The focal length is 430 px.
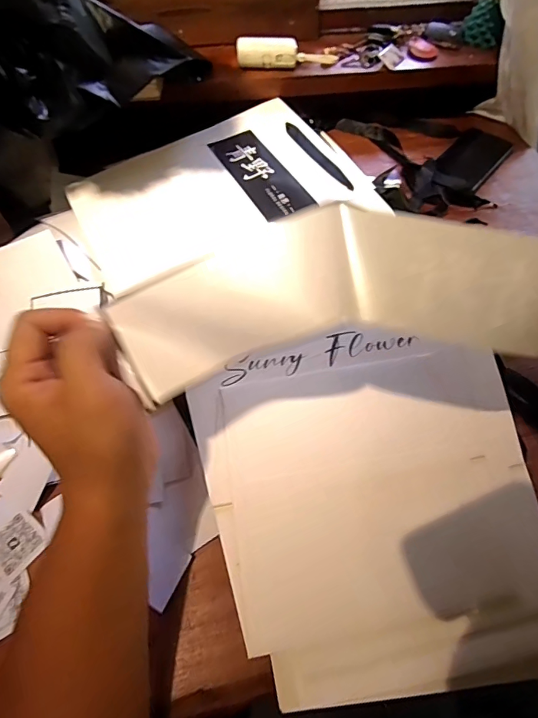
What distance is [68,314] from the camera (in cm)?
28.4

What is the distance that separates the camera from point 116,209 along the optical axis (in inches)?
21.07

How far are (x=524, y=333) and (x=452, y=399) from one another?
0.486 ft

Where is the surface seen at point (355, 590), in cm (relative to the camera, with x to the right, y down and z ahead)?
(6.5, 17.1, 32.5)

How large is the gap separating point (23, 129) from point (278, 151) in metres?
0.30

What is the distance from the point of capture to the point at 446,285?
0.25 metres

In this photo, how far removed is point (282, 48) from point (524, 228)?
0.44 meters

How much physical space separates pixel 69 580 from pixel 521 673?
1.050ft

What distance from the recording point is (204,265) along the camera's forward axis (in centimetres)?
30.3

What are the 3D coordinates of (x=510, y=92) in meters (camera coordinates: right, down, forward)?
(0.388, -0.428, 0.658)

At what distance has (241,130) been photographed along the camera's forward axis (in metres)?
0.62

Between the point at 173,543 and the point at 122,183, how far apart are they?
0.44 m

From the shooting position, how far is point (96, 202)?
0.54 m

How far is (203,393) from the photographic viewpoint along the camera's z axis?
391 mm

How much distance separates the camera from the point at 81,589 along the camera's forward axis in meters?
0.28

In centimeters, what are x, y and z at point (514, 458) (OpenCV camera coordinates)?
(21.2, 8.5, 36.6)

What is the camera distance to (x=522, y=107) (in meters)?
0.66

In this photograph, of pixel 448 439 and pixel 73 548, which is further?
pixel 448 439

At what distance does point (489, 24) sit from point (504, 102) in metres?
0.12

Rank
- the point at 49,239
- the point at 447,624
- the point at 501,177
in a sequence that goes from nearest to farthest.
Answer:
the point at 447,624
the point at 49,239
the point at 501,177

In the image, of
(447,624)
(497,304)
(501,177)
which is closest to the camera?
(497,304)

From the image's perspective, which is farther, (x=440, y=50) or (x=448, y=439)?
(x=440, y=50)

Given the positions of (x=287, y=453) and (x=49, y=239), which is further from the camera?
(x=49, y=239)
